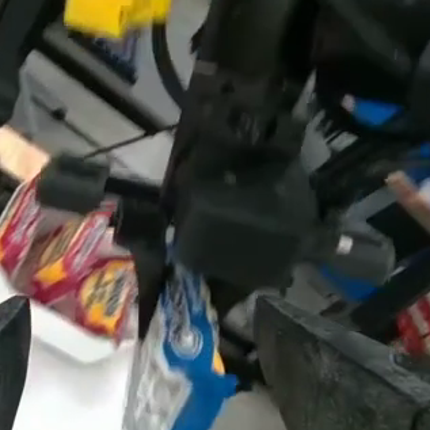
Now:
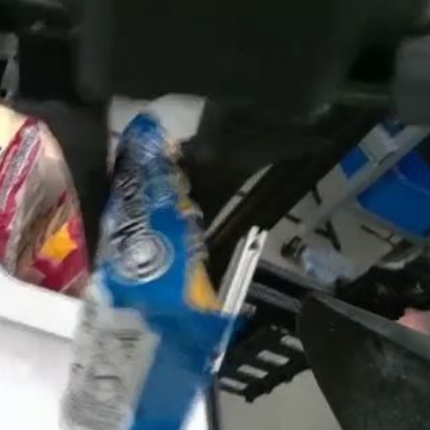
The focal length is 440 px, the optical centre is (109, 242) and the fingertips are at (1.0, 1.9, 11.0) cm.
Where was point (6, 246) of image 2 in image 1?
[15, 267]
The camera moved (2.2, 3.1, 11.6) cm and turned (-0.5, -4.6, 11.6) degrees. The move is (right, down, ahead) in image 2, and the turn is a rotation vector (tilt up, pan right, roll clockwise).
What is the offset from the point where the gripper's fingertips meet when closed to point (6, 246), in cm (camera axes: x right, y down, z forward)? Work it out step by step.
In image 1: (15, 267)
Lens distortion: small
Without the rotation = (15, 267) rotated by (0.5, 4.6, -11.6) degrees = (58, 277)
Parallax in x = 58 - 6 = 52 px
Pixels from centre = 58 - 109 = -51 px
Depth = (focal length * move right - pixels from centre * move ahead) / parallax = (440 * 2.2 - (-51) * 11.6) / 52 = (968 - (-591.6)) / 52 = 1559.6 / 52 = 30.0 cm
Right of the camera = (x - centre x) * depth / focal length = (6 - 109) * 30.0 / 440 = -7.0 cm
Down from the camera = (y - centre y) * depth / focal length = (246 - 242) * 30.0 / 440 = 0.3 cm
From the fingertips = (right, down, depth) - fingertips = (-7.0, 0.3, 30.0) - (1.0, 1.9, 11.0) = (-8.0, -1.6, 19.0) cm
Between the fingers? no
